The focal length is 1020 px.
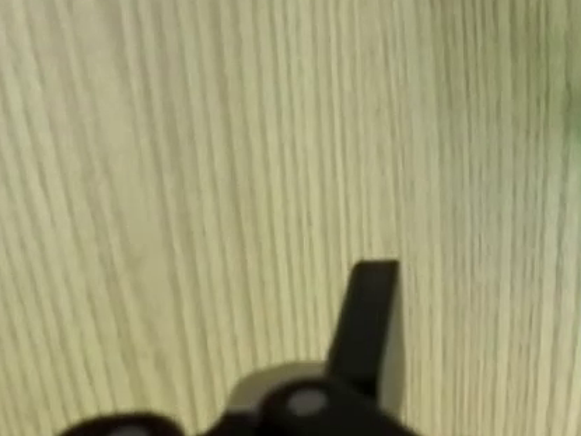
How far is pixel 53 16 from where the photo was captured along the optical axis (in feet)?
1.01

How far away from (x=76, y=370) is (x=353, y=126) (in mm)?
127

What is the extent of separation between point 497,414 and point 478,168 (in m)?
0.09

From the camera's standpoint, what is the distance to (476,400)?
13.74 inches

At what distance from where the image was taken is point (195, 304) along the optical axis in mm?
344

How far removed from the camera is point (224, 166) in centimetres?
32.2

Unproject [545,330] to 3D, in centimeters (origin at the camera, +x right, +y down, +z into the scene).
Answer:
(8.5, 3.8, 33.4)

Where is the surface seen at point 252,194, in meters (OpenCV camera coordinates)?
(-0.011, -0.008, 0.325)

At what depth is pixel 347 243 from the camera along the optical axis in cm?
32.9

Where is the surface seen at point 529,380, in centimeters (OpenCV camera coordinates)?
(8.2, 5.6, 34.3)

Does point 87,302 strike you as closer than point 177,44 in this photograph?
No

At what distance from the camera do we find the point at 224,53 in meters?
0.31

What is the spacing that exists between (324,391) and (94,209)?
227mm

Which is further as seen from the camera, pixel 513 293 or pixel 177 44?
pixel 513 293

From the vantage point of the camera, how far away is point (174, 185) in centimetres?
32.7

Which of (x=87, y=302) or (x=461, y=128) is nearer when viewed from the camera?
(x=461, y=128)

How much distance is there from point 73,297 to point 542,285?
0.496 ft

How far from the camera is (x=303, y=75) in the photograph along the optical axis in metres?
0.31

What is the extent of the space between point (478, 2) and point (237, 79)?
0.245ft

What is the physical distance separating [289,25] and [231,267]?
8.2 centimetres

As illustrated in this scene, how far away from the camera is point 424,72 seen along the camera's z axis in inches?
11.87
